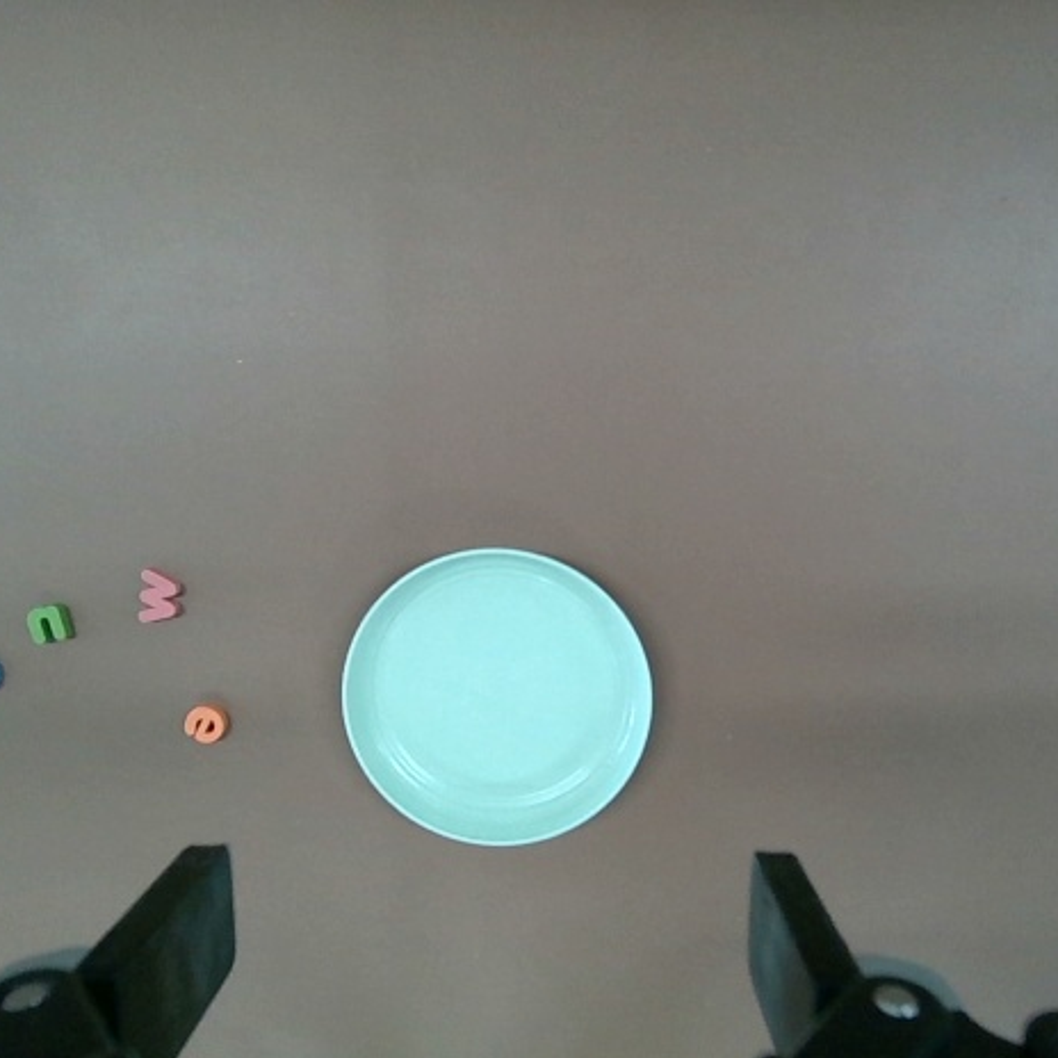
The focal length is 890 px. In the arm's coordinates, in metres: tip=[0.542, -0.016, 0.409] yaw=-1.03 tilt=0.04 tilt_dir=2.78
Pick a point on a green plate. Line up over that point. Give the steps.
Green plate: pixel (500, 696)
Going straight down, the gripper lands at: (554, 558)
Error right in the picture ≈ -0.037 m
Error up in the picture ≈ -0.094 m
Picture right, in the arm's axes = (cos(yaw), sin(yaw)) = (cos(-1.03), sin(-1.03)) = (0.515, -0.857)
Picture up, in the arm's axes = (-sin(yaw), cos(yaw)) = (0.857, 0.515)
Move = error right × picture right + error up × picture up = -0.037 × (0.515, -0.857) + (-0.094) × (0.857, 0.515) = (-0.100, -0.017) m
Goal = tip + move = (0.542, -0.016) + (-0.100, -0.017) = (0.442, -0.033) m
Length of the move = √((-0.100)² + (-0.017)²) = 0.101 m
Lined up before the move (within 0.02 m)? 0.101 ≥ 0.02, so no
